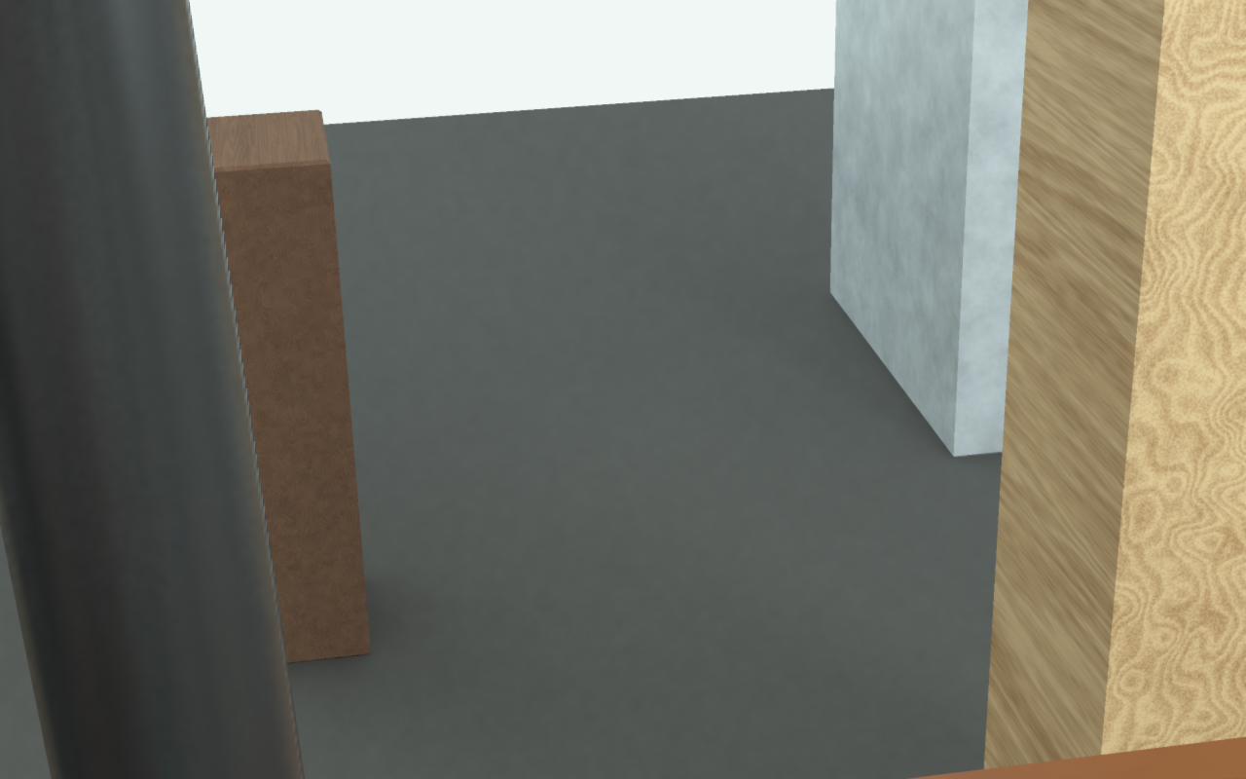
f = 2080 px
What's the camera's distance to the surface at (985, 399)? approximately 9.5 ft
What's the camera's distance to the surface at (810, 714)? approximately 7.6 ft
What's the camera's distance to the surface at (279, 586)? approximately 7.9 ft
What's the camera's distance to the surface at (587, 645)? approximately 8.1 ft
What's the camera's distance to the surface at (569, 152)? approximately 14.0 ft
